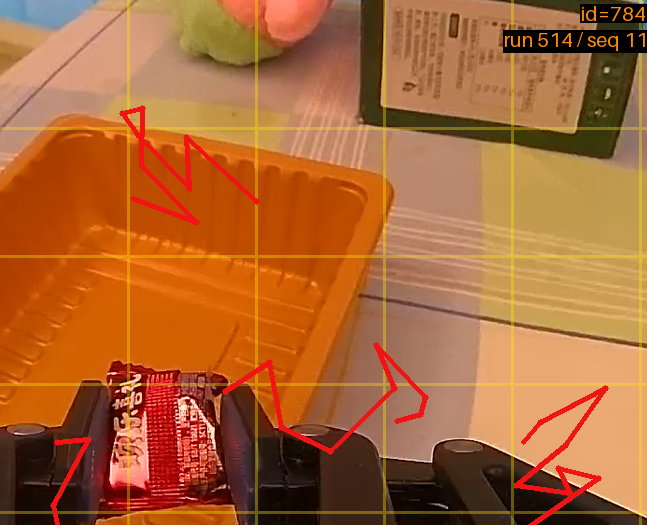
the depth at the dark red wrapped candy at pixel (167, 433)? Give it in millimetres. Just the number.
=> 133
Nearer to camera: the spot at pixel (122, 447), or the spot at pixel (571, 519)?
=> spot at pixel (571, 519)
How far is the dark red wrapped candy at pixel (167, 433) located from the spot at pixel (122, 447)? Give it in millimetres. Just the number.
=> 10
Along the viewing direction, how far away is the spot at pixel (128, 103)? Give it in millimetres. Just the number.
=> 550
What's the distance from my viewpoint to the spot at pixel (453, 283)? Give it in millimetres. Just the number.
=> 415
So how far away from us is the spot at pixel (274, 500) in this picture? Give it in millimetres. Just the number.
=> 100
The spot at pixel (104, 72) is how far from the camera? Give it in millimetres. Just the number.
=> 589
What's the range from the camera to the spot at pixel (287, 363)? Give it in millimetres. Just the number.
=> 367
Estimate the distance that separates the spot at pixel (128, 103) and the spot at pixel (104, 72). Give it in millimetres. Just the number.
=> 65
